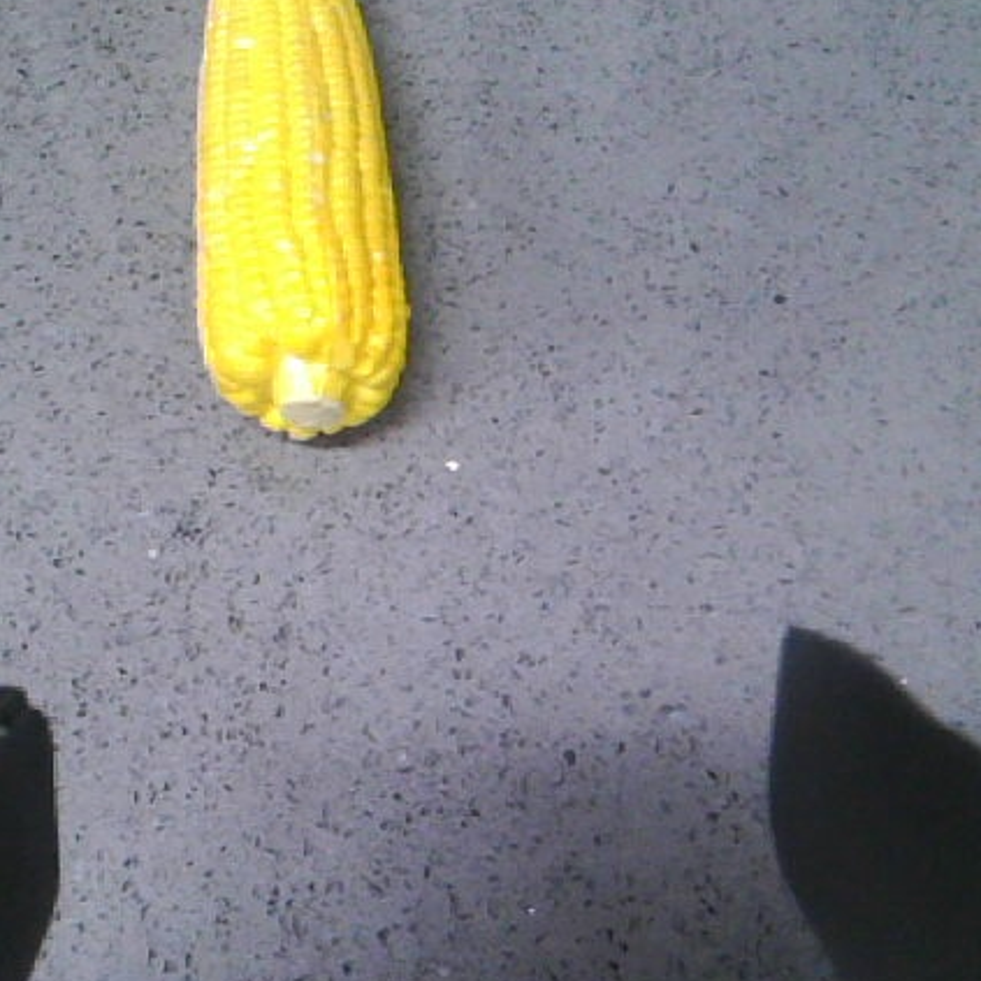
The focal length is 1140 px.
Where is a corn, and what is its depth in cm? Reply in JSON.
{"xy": [304, 314], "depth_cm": 25.4}
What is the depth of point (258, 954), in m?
0.24
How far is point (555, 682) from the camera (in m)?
0.26
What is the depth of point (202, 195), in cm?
28.1
